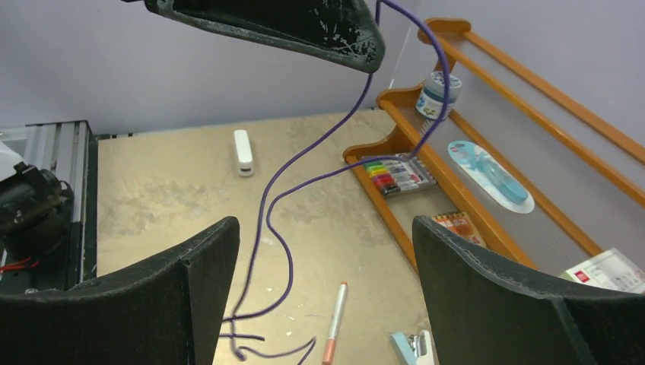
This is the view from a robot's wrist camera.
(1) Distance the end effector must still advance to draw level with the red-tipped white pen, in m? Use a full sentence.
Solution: Projected onto the approach axis, the distance from the fingertips to the red-tipped white pen comes to 0.030 m.
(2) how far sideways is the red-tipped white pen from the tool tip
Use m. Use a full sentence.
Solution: The left/right gap between the gripper fingers and the red-tipped white pen measures 0.004 m right.
